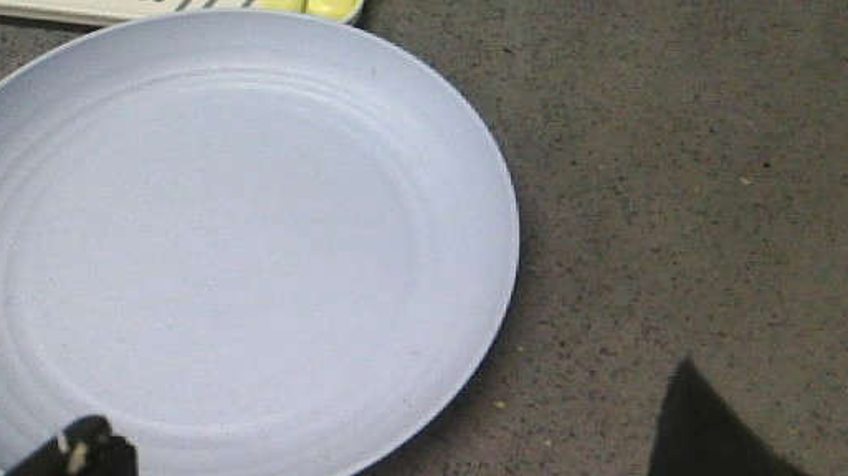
The remaining forward travel before the fingers are even with the plate seen at 223,232 is 21.2 cm.
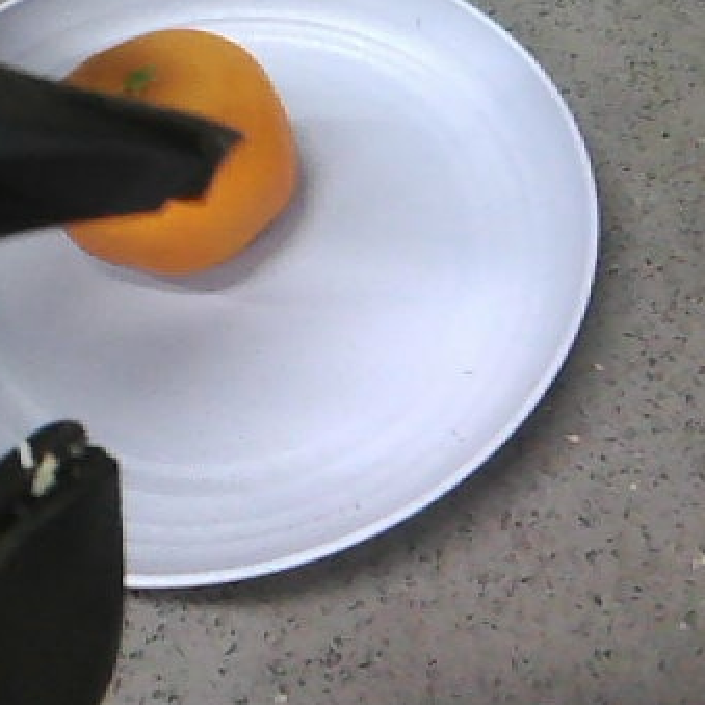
The remaining forward travel before the fingers are even with the orange seen at 179,69 is 18.7 cm.
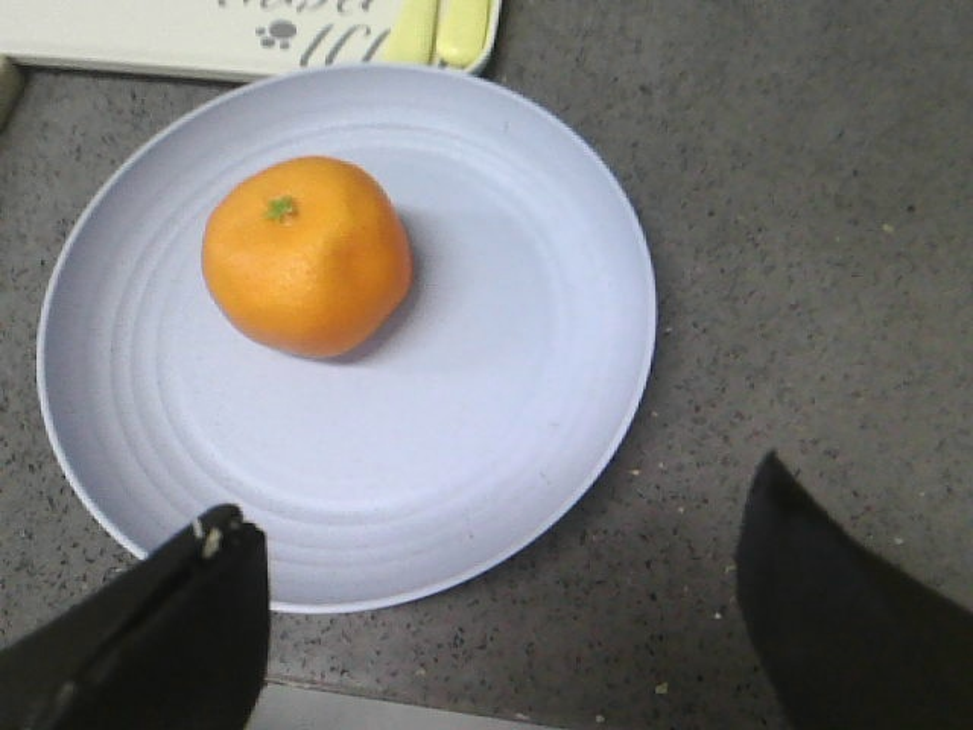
The remaining forward travel before the fingers are even with the plate seen at 397,464 is 14.7 cm.
